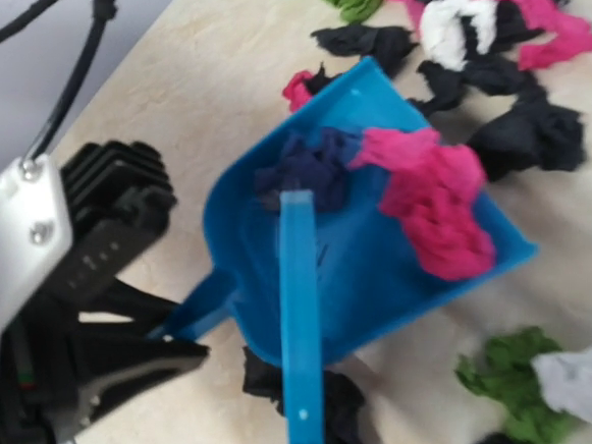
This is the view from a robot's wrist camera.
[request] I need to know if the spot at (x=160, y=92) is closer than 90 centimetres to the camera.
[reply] Yep.
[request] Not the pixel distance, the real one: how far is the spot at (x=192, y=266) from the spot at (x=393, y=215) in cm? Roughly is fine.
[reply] Just about 18 centimetres.
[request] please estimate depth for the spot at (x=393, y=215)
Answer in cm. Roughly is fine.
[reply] 21 centimetres or so.
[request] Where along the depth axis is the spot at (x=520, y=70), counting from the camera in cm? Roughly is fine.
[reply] Close to 25 centimetres.
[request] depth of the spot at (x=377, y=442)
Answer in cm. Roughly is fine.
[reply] Maybe 22 centimetres.
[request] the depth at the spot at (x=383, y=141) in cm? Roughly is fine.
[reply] I'd say 22 centimetres.
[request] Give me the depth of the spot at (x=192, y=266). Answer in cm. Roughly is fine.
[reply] Roughly 34 centimetres.
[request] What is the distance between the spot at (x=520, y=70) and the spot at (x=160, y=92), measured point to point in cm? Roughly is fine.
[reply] I get 34 centimetres.
